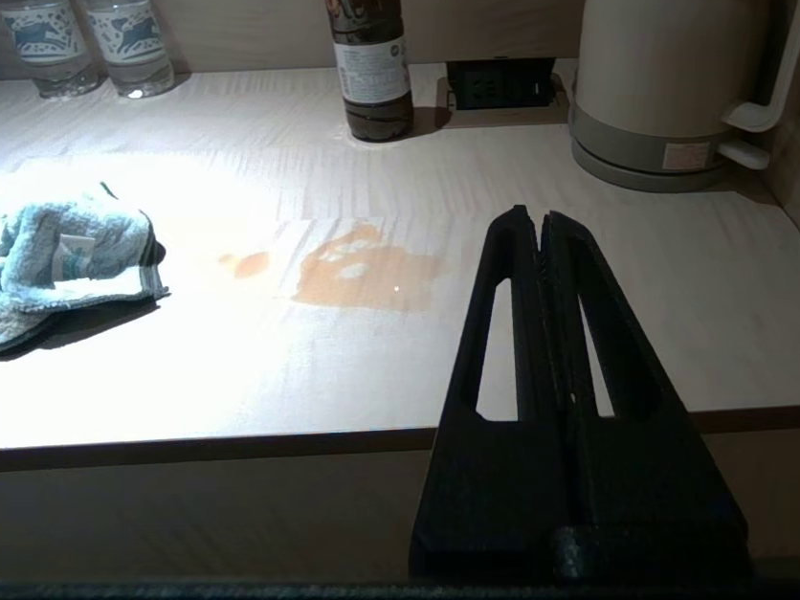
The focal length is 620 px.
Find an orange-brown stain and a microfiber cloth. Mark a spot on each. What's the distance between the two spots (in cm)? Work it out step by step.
Orange-brown stain: at (362, 273), depth ~ 43.3 cm
Microfiber cloth: at (43, 254), depth ~ 37.2 cm
Gap across the image ~ 18.1 cm
Depth gap = 43.3 - 37.2 = 6.1 cm
Total distance = sqrt(gap across the image**2 + depth gap**2) = sqrt(18.1**2 + 6.1**2) = 19.1 cm
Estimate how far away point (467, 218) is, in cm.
48.5
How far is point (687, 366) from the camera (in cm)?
36.3
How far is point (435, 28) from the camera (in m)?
0.718
